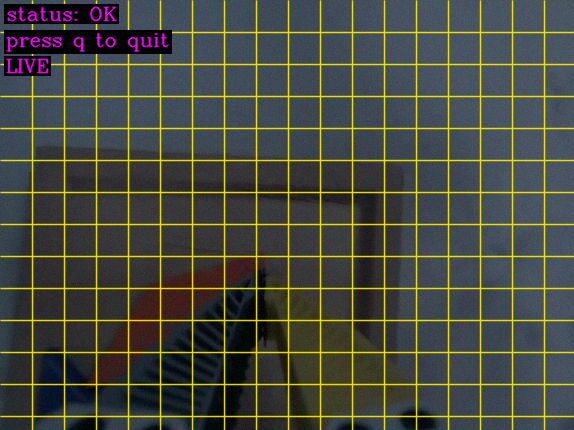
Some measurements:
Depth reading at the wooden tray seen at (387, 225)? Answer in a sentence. The z-distance from the camera to the wooden tray seen at (387, 225) is 14.9 cm.
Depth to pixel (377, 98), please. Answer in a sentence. Relative to the camera, pixel (377, 98) sits at a depth of 15.7 cm.
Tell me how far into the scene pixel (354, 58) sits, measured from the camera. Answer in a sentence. The camera is separated from pixel (354, 58) by 15.8 cm.
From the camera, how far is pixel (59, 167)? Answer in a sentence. The depth at pixel (59, 167) is 14.3 cm.
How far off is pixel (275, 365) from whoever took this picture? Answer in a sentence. From the lens, pixel (275, 365) is about 14.4 cm away.
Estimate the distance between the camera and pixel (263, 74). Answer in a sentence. As far as I can tell, pixel (263, 74) is 15.5 cm from the camera.
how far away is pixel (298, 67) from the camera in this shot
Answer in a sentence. Pixel (298, 67) appears at a camera distance of 15.6 cm.
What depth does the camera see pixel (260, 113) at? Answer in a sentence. The distance between the lens and pixel (260, 113) is 15.3 cm.
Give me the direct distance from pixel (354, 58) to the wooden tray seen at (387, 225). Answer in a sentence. Measured in 3D, the distance from pixel (354, 58) to the wooden tray seen at (387, 225) is 6.6 cm.
